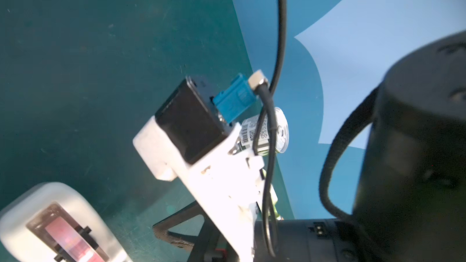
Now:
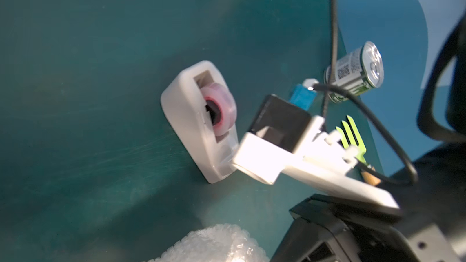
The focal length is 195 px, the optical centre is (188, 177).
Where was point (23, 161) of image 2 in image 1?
out of view
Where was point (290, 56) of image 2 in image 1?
hidden
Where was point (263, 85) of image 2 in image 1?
hidden
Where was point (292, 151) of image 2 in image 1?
moved
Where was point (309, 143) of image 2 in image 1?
moved
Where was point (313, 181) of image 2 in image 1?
moved
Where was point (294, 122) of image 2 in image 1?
moved
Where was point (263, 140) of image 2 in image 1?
moved
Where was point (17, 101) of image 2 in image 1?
out of view
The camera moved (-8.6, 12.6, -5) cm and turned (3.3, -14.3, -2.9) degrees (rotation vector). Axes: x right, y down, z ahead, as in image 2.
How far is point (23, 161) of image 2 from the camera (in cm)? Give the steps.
Match in image 1: out of view, so can't triangulate
Depth by eye ≈ 16.4 cm
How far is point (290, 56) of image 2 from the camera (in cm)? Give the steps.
Match in image 1: hidden, so can't triangulate
Depth by eye ≈ 33.1 cm
